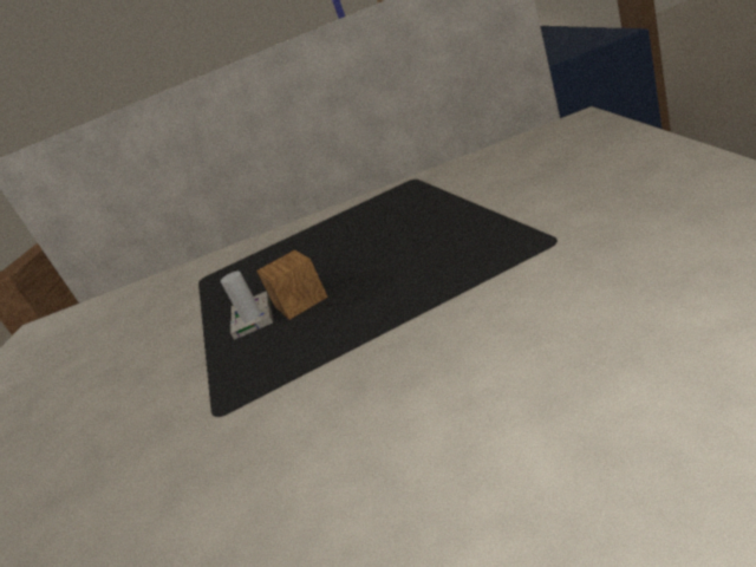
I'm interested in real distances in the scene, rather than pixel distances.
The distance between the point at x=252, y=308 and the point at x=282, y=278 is 5 cm.
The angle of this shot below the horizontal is 25°.
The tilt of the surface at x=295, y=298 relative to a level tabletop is 90°.
